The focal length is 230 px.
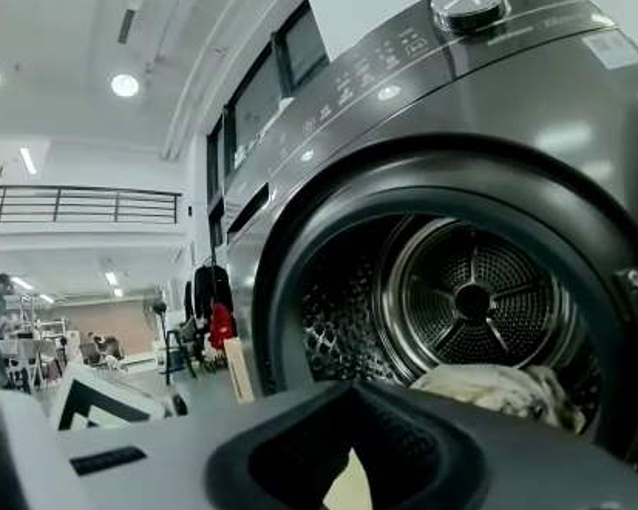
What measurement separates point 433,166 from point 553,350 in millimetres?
567

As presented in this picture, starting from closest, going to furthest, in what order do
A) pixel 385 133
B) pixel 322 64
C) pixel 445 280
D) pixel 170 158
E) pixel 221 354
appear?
pixel 385 133 < pixel 445 280 < pixel 322 64 < pixel 221 354 < pixel 170 158

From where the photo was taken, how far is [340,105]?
213 millimetres

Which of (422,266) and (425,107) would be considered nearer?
(425,107)

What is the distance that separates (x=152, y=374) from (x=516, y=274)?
430.5 cm

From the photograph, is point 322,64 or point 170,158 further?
point 170,158

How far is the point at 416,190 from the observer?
0.178 m

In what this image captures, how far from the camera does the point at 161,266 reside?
15.072 ft

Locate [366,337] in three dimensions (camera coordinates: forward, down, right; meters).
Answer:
(0.624, 0.235, 0.133)

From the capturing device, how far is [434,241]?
601 millimetres

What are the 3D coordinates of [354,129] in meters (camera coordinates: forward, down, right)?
(0.199, -0.116, 0.030)

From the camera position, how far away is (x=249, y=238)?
1.134 ft

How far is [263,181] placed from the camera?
0.320 meters

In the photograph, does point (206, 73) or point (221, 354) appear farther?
point (206, 73)

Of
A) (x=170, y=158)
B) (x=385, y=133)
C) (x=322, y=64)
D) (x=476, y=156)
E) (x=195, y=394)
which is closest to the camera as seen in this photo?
(x=476, y=156)

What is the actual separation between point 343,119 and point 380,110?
4.2cm

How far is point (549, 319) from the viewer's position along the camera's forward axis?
1.247 ft

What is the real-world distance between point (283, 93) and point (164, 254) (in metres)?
4.015

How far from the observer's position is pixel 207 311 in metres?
2.849

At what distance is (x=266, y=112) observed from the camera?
9.684 ft

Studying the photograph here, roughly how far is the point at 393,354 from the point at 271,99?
3413mm

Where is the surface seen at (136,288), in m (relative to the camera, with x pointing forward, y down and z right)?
(4.160, 0.622, -3.718)

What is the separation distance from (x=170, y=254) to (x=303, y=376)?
5.427 m
